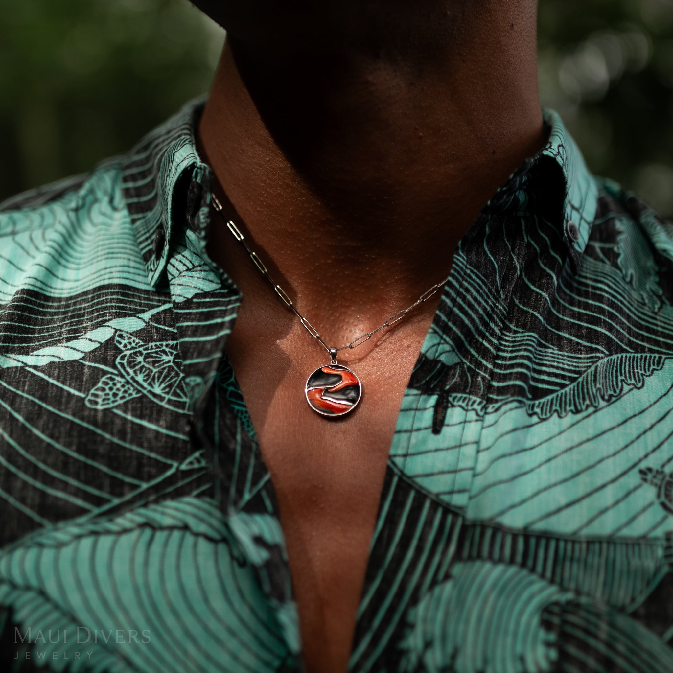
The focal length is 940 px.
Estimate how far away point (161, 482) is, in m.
0.306
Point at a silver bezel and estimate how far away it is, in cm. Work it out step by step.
Pixel: (324, 412)
Endpoints: (306, 400), (361, 382)
Span in pixels = √((361 − 306)² + (400 − 382)²) = 58 px
Physical span ≈ 2.1 cm
Depth = focal length × physical span / span in pixels = 940 × 2.1 / 58 = 34.0 cm
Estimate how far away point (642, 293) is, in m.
0.359
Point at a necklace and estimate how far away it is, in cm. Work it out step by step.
Pixel: (333, 375)
Endpoints: (214, 196), (361, 396)
Span in pixels = √((361 − 214)² + (396 − 196)²) = 248 px
Physical span ≈ 9.1 cm
Depth = focal length × physical span / span in pixels = 940 × 9.1 / 248 = 34.5 cm
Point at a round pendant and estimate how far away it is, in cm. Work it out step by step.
Pixel: (333, 390)
Endpoints: (305, 391), (361, 389)
Span in pixels = √((361 − 305)² + (391 − 389)²) = 56 px
Physical span ≈ 2.0 cm
Depth = focal length × physical span / span in pixels = 940 × 2.0 / 56 = 33.6 cm
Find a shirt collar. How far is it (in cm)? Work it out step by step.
Pixel: (192, 181)
Endpoints: (122, 185), (593, 178)
Span in pixels = √((593 − 122)² + (185 − 178)²) = 471 px
Physical span ≈ 18.2 cm
Depth = focal length × physical span / span in pixels = 940 × 18.2 / 471 = 36.3 cm
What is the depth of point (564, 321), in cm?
34.3
